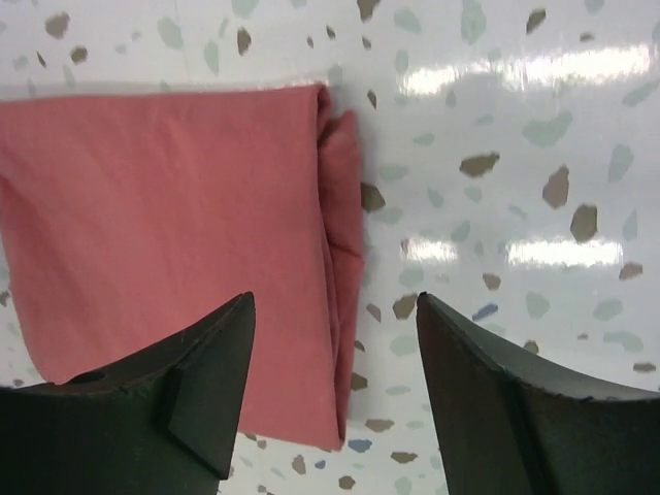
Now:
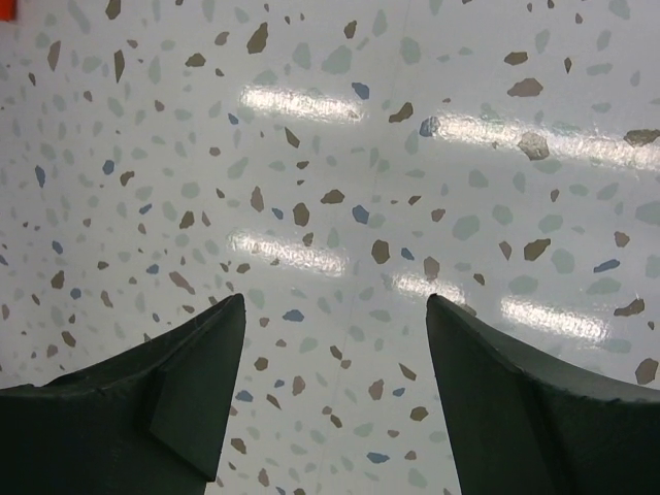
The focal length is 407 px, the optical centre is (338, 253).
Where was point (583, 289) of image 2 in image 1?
hidden
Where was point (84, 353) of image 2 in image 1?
hidden
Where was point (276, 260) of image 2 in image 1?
hidden
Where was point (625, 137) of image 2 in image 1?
[461, 168]
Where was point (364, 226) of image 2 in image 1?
hidden
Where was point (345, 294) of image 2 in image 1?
hidden
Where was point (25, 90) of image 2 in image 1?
out of view
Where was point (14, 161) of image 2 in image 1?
out of view
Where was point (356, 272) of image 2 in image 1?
hidden
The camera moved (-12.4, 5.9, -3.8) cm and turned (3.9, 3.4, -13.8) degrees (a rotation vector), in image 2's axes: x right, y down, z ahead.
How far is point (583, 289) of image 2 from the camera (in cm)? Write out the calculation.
Same point in image 1: hidden, so can't triangulate
Depth: about 28.0 cm
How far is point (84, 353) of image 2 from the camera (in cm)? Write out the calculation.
Same point in image 1: hidden, so can't triangulate
Depth: about 43.8 cm
